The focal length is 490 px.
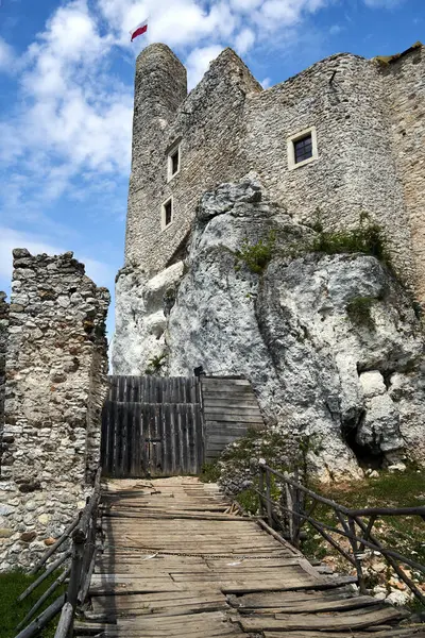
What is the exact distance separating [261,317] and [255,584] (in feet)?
29.4

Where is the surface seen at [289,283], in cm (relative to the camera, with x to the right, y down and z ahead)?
(209, -97, 1327)

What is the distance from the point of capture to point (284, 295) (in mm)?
13164

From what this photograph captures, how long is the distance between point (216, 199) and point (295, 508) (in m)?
11.8

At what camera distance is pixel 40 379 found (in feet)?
26.4

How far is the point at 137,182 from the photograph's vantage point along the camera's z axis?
2405cm

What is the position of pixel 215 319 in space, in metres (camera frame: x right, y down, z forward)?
(0.08, 0.02, 14.66)

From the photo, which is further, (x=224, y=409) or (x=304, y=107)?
(x=304, y=107)

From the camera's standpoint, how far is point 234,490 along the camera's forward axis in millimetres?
9531

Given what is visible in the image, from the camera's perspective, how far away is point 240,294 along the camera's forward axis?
1430 cm

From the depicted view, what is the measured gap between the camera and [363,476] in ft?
34.9

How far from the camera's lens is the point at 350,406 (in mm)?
11195

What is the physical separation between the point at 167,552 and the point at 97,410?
11.3 feet

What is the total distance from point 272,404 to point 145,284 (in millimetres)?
10778

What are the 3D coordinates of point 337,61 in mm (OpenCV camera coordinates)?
(4227, -8723, 16562)

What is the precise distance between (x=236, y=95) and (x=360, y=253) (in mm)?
9658

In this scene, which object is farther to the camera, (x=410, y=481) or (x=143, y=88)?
(x=143, y=88)

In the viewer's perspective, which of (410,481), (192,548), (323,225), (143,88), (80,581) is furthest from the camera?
(143,88)

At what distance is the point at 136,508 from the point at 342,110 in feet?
45.4

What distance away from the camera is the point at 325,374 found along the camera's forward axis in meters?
11.7

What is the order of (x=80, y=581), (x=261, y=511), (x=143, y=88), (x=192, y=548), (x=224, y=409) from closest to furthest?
1. (x=80, y=581)
2. (x=192, y=548)
3. (x=261, y=511)
4. (x=224, y=409)
5. (x=143, y=88)

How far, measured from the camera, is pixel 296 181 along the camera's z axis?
16.2 metres

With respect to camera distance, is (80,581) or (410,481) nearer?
(80,581)
